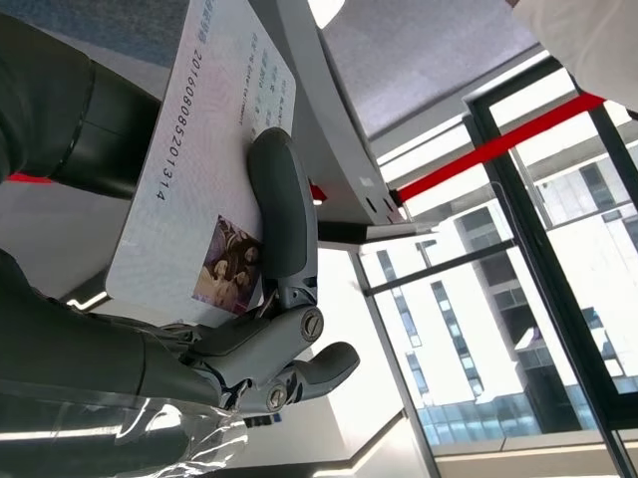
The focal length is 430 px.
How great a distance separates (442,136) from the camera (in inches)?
142.28

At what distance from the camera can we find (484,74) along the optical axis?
3.225 metres

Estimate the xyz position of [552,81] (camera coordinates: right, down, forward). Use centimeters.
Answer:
(172.4, -117.3, 333.0)

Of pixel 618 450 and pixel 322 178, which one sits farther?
pixel 618 450

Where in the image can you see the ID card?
[203, 169]

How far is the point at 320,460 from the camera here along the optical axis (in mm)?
2996

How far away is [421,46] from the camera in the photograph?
7.983 feet

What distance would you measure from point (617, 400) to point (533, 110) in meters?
2.148

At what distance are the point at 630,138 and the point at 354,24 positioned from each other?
7.520ft

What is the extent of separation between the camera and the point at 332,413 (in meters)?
2.976

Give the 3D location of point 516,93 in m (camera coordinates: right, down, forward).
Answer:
(1.502, -1.116, 3.409)

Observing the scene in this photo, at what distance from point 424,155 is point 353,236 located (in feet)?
9.351

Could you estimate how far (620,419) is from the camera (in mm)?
2999

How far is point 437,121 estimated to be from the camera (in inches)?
134.48

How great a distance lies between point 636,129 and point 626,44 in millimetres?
3189

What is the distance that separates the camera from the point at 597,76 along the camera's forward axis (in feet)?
1.941
